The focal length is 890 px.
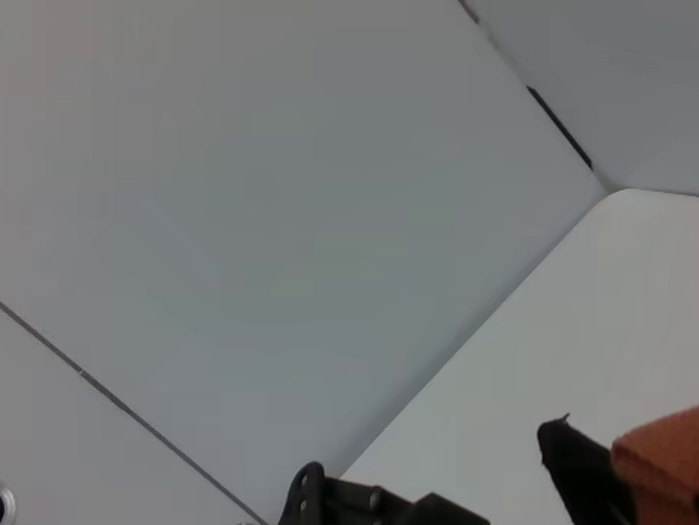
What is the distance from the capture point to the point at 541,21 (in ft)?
2.03

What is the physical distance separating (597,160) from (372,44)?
0.677 ft

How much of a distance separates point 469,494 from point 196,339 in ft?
0.75

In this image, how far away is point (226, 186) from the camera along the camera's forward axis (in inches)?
25.68

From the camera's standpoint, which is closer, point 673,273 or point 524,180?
point 673,273

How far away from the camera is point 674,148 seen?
2.045ft

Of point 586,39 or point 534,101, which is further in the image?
point 534,101

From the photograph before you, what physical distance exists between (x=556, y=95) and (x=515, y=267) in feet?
0.48

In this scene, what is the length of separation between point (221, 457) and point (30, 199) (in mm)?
244

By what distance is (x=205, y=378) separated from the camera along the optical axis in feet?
2.22

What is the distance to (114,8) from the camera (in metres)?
0.60

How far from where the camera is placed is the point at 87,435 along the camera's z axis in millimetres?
654

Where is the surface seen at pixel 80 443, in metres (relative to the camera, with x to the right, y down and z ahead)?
(-0.198, 0.133, 0.653)

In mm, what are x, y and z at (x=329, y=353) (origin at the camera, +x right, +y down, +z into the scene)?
(-16, 72, 708)

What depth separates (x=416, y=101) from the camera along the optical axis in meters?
0.69

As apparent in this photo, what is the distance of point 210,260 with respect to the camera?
659 mm

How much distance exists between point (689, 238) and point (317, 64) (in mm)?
291

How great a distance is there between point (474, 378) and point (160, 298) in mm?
248

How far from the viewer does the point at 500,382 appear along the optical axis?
26.15 inches

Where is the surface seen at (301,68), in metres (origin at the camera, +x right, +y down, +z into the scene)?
(-0.035, -0.142, 0.654)
